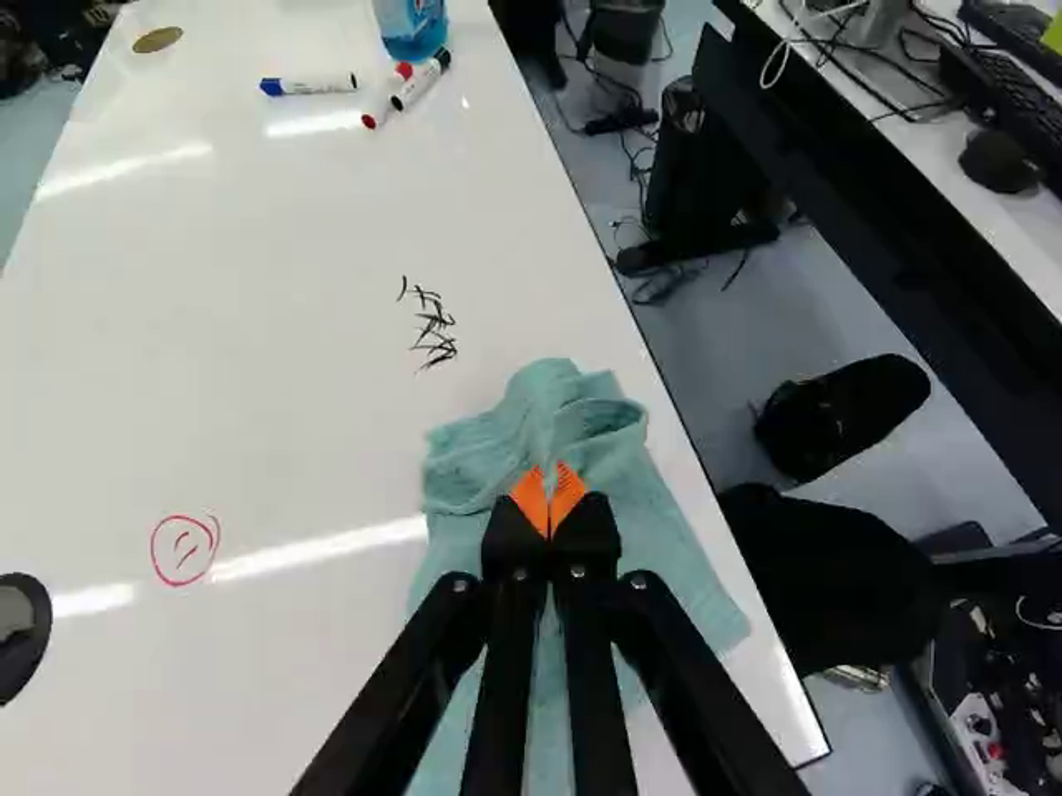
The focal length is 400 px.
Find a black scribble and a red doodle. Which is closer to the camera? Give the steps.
Black scribble: pixel (437, 340), depth ≈ 33.8 cm
Red doodle: pixel (178, 571), depth ≈ 26.2 cm
Depths: 26.2 < 33.8
Closer: red doodle
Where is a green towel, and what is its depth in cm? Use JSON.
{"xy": [558, 413], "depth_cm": 20.7}
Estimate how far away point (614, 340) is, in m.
0.335
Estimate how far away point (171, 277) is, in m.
0.368
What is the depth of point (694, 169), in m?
1.158
